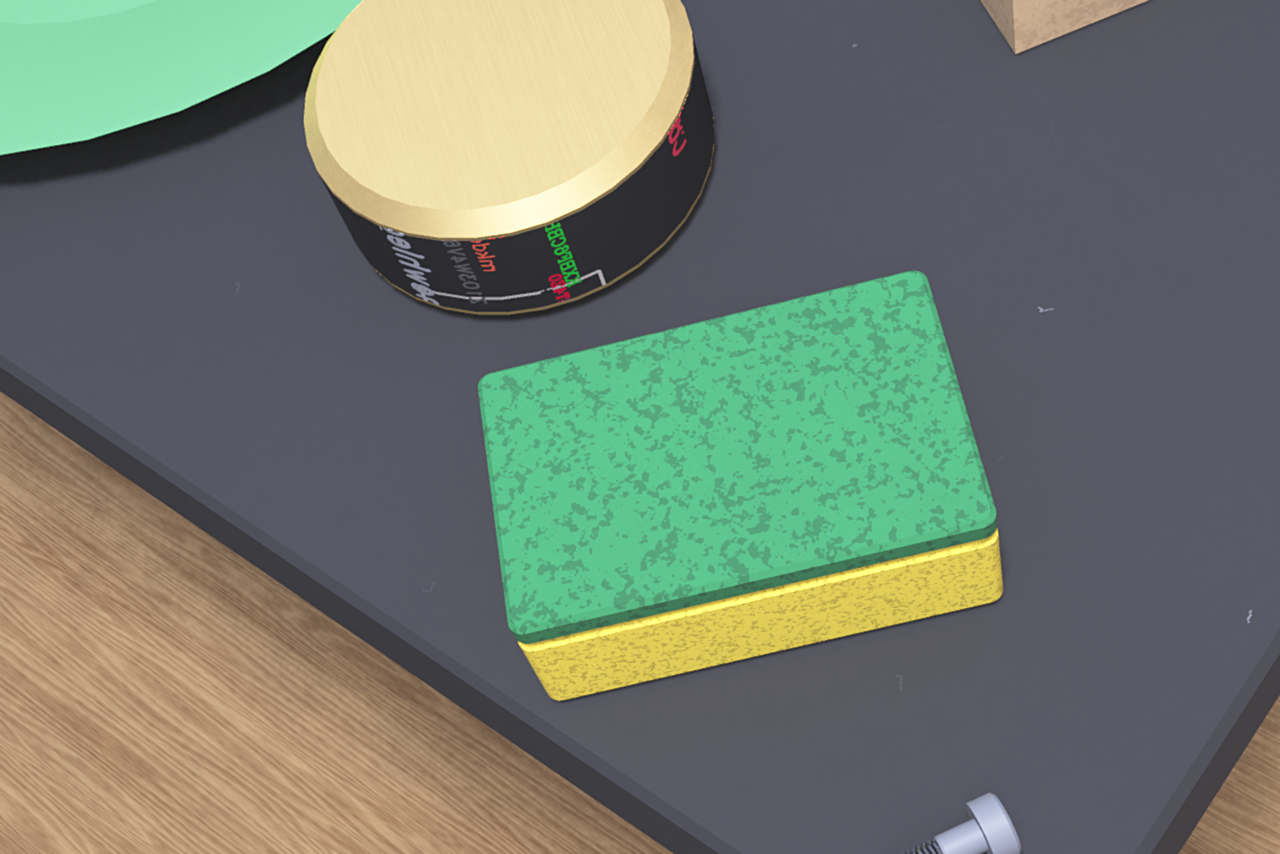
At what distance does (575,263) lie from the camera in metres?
0.400

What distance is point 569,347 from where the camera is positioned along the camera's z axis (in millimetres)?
408

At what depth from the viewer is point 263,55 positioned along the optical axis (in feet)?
1.471

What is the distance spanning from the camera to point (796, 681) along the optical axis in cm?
35.8

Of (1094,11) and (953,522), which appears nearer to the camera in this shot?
(953,522)

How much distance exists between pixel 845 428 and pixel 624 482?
4.1 cm

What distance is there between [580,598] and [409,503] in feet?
0.224

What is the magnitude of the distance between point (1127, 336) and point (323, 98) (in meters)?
0.174

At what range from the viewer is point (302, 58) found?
46.9 centimetres

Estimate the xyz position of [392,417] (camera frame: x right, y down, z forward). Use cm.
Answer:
(-5.2, -0.2, 40.7)

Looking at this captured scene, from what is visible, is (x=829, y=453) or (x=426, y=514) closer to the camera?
(x=829, y=453)

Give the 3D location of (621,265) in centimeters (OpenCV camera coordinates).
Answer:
(-0.4, -3.4, 40.7)

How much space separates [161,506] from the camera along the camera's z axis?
1.541m

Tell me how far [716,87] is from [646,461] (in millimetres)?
121

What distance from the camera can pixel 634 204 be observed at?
0.396 meters

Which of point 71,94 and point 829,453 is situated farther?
point 71,94

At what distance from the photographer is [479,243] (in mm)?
390
